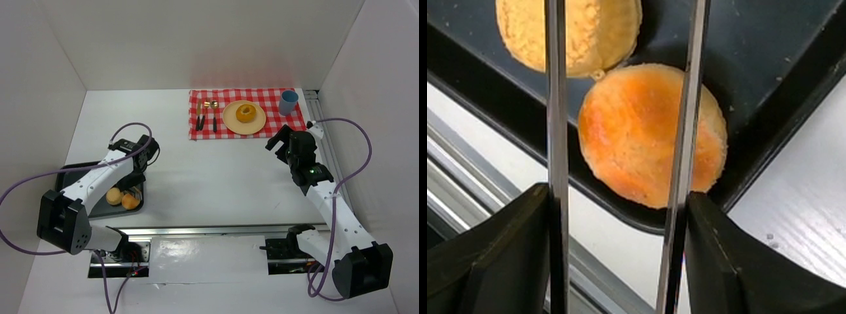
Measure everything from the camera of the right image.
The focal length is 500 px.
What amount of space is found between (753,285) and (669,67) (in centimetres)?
14.7

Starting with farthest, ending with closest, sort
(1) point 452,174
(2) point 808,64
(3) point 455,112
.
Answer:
(1) point 452,174
(3) point 455,112
(2) point 808,64

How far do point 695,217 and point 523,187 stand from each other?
0.192m

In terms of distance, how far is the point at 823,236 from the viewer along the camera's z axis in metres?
0.240

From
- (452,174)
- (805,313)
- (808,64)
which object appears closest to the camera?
(805,313)

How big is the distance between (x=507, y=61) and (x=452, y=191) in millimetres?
102

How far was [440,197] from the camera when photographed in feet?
1.018

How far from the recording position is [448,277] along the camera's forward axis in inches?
3.18

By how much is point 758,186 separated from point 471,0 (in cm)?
17.1

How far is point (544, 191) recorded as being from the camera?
0.464 feet

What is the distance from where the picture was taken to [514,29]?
208 mm

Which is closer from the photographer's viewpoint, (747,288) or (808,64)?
(747,288)

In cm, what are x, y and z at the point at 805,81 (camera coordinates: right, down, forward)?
(6.9, -3.1, 20.2)

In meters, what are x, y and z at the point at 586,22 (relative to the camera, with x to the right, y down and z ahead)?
(-0.020, -0.053, 0.196)

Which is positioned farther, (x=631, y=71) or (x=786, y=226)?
(x=786, y=226)

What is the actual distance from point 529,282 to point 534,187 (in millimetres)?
34

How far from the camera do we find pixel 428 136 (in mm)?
309

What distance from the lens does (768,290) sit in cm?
7.3

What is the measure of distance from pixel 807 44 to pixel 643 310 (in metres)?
0.176

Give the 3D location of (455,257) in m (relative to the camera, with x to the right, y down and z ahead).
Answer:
(-0.033, 0.018, 0.092)

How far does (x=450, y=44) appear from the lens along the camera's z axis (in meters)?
0.262

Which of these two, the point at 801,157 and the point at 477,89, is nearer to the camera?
the point at 801,157

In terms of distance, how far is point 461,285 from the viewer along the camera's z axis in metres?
0.078
